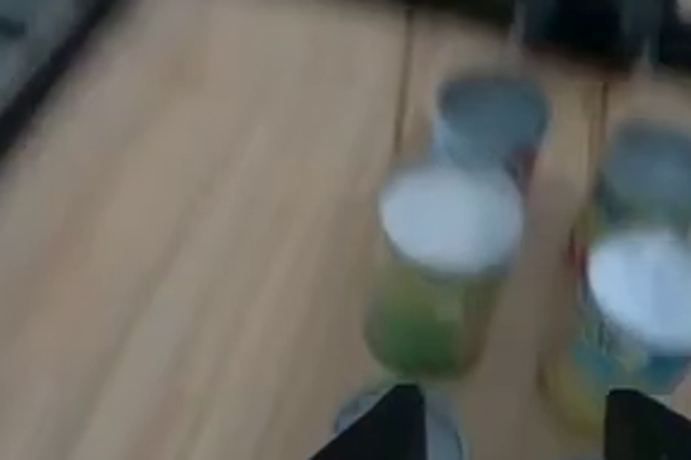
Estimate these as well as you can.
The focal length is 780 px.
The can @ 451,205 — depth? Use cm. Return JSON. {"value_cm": 35.6}
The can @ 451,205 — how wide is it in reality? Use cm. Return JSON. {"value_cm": 5.4}
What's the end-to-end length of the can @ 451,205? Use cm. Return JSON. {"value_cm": 10.6}
